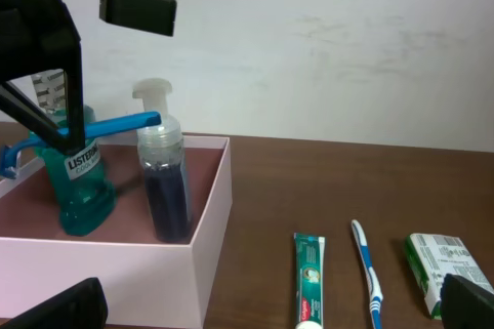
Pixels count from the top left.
If I rotate the picture 270 degrees clockwise, is the gripper below or above the teal Listerine mouthwash bottle located at (81,184)?

Above

Which direction, as seen by the camera, would carry the toothpaste located at (310,243) away from the teal Listerine mouthwash bottle located at (81,184) rather than toward it: right or left?

Right

